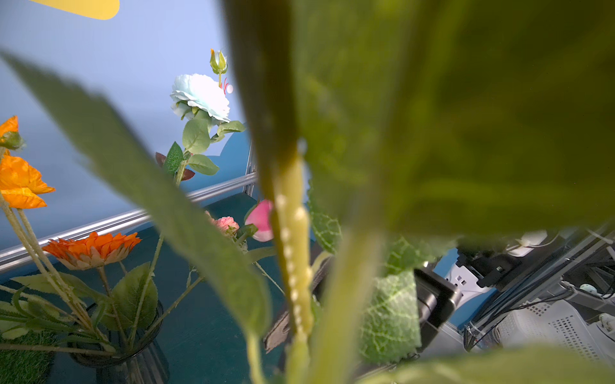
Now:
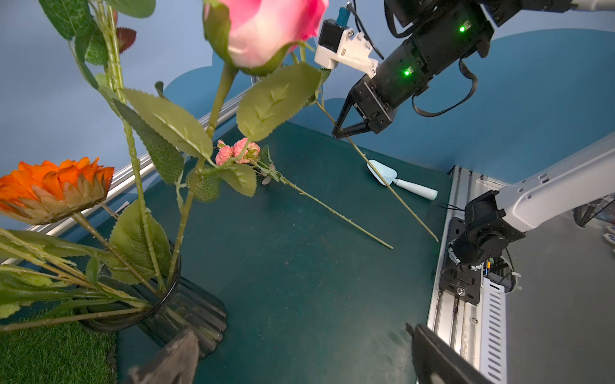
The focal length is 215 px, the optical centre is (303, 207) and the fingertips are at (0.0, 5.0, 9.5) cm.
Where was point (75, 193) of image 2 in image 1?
[114, 255]
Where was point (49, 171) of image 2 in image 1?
[107, 239]
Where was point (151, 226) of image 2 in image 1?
[149, 286]
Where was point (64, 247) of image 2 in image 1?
[81, 290]
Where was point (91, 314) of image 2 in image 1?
[79, 349]
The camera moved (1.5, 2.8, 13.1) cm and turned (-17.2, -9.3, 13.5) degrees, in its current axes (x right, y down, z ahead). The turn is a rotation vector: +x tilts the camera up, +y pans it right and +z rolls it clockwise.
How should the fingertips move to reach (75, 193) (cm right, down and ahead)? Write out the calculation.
Same point in image 1: (114, 255)
Lens distortion: small
With the camera's turn undone = (114, 255) rotated by (17.2, 9.3, -13.5) degrees = (181, 221)
Disparity in x = 181 - 75 = 106 px
Pixels from centre = 181 - 303 = -122 px
Depth = (focal length * move right - pixels from centre * move ahead) / disparity = (215 * 1.5 - (-122) * 13.1) / 106 = (322.5 - (-1598.2)) / 106 = 1920.7 / 106 = 18.1 cm
Right of the camera = (x - centre x) * depth / focal length = (75 - 303) * 18.1 / 215 = -19.2 cm
Down from the camera = (y - centre y) * depth / focal length = (193 - 207) * 18.1 / 215 = -1.2 cm
From the fingertips = (right, down, depth) - fingertips = (-19.2, -1.2, 18.1) - (0.0, 5.0, 9.5) = (-19.2, -6.2, 8.6) cm
Between the fingers? no
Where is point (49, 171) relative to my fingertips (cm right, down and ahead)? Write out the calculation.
Same point in image 1: (107, 239)
Lens distortion: small
With the camera's turn undone = (107, 239) rotated by (17.2, 9.3, -13.5) degrees = (170, 210)
Disparity in x = 170 - 49 = 121 px
Pixels from centre = 170 - 303 = -133 px
Depth = (focal length * move right - pixels from centre * move ahead) / disparity = (215 * 1.5 - (-133) * 13.1) / 121 = (322.5 - (-1742.3)) / 121 = 2064.8 / 121 = 17.1 cm
Right of the camera = (x - centre x) * depth / focal length = (49 - 303) * 17.1 / 215 = -20.2 cm
Down from the camera = (y - centre y) * depth / focal length = (171 - 207) * 17.1 / 215 = -2.9 cm
From the fingertips = (right, down, depth) - fingertips = (-20.2, -2.9, 17.1) - (0.0, 5.0, 9.5) = (-20.2, -7.9, 7.6) cm
Between the fingers? no
